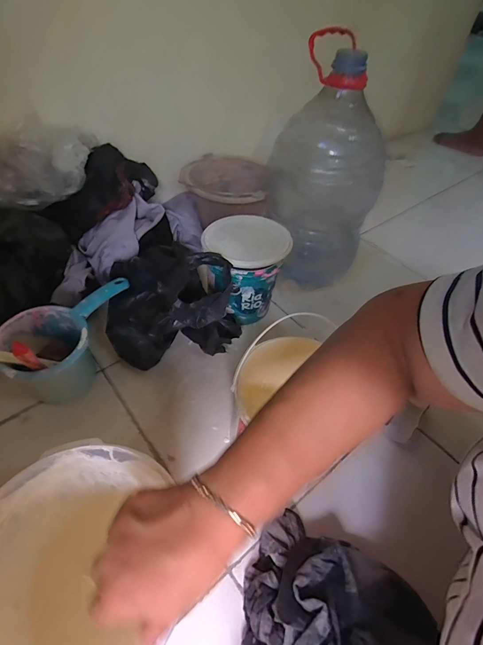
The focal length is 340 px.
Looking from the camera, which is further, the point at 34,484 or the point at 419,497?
the point at 419,497

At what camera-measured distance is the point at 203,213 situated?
2.928ft

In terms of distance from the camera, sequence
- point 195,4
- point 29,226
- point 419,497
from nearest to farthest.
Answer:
point 419,497 → point 29,226 → point 195,4

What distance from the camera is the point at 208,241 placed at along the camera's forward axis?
0.641m

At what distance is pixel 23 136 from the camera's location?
60.9cm

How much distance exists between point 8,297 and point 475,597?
0.697 metres

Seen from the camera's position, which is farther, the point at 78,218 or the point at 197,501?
the point at 78,218

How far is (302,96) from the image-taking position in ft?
2.209

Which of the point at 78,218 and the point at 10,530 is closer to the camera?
the point at 10,530

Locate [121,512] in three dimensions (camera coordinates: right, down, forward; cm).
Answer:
(-9.0, 14.3, 25.5)

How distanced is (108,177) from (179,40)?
618 mm

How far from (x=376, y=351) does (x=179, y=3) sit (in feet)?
3.775

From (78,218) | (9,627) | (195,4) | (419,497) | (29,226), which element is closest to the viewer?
(9,627)

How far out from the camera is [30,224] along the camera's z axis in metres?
0.625

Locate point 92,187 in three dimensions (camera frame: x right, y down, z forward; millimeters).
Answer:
(-296, -268, 676)

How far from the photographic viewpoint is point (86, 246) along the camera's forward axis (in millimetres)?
711

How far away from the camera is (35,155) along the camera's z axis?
0.622 metres

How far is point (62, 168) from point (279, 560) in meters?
0.744

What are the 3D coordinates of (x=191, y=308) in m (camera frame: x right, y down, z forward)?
(-0.077, -0.021, 0.521)

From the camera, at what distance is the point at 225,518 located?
0.760ft

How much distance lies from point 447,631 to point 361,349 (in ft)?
0.587

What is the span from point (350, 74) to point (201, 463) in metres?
0.696

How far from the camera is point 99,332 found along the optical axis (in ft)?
2.295
